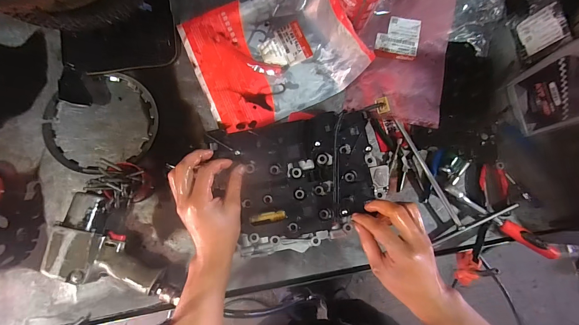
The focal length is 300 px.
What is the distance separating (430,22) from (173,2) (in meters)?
0.511

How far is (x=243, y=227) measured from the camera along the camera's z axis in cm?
44.1

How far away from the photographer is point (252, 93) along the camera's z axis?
57.7 cm

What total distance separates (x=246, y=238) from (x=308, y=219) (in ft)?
0.305

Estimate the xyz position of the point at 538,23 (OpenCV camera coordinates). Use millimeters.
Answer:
(468, -261, 572)

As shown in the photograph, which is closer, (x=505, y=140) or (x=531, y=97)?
(x=531, y=97)

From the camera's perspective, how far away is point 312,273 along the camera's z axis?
502mm

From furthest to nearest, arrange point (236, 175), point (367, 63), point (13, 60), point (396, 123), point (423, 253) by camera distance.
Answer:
point (13, 60) → point (396, 123) → point (367, 63) → point (236, 175) → point (423, 253)

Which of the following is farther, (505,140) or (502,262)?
(502,262)

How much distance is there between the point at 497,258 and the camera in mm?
1243

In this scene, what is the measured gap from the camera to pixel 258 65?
0.582m

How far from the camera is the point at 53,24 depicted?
0.358 meters

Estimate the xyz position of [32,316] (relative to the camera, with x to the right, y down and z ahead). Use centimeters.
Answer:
(-41.2, 24.7, 48.8)

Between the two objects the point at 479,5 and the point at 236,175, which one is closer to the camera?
the point at 236,175

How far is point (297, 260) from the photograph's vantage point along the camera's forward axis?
51.6 centimetres

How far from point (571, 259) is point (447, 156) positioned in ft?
3.795

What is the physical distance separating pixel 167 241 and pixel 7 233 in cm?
31.5

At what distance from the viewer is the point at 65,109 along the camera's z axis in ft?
1.832

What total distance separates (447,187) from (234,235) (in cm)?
37.9

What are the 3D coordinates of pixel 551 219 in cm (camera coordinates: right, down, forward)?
(45.4, 9.9, 52.6)

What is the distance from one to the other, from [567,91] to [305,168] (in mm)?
421

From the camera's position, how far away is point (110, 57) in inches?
22.61

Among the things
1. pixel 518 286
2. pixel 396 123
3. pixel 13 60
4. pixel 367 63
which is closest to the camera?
pixel 367 63
